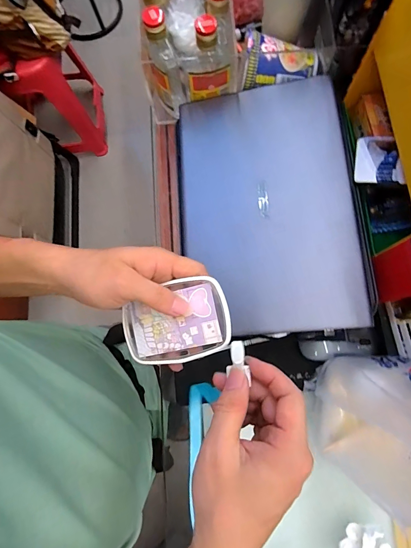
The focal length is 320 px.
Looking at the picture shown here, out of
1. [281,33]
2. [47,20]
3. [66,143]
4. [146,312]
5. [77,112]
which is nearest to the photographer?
[146,312]

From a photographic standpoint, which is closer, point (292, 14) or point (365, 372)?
point (365, 372)

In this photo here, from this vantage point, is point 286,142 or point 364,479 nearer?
point 364,479

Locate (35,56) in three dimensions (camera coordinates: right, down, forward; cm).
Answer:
(-56.5, -72.4, 108.0)

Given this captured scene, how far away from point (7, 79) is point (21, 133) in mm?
161

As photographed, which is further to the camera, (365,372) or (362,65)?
(362,65)

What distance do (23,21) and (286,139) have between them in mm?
1024

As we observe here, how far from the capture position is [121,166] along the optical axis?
1526 millimetres

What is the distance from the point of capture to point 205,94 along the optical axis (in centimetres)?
47.5

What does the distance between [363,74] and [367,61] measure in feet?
0.083

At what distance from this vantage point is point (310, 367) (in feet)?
1.410

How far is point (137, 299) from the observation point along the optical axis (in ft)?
0.871

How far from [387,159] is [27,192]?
1132 millimetres

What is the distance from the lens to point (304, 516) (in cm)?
42.0

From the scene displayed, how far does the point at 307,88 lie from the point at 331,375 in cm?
39.2

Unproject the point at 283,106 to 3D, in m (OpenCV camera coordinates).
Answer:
(0.113, -0.242, 0.452)

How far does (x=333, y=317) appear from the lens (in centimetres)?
37.6

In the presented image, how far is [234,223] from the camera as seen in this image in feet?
1.504

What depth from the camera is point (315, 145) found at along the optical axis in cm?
42.9

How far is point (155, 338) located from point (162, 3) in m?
0.444

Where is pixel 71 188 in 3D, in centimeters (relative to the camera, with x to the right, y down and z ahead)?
(-65.5, -41.8, 158.2)

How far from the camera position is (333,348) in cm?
43.6

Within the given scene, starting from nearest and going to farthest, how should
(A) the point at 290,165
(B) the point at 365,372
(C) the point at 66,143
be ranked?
(B) the point at 365,372 → (A) the point at 290,165 → (C) the point at 66,143
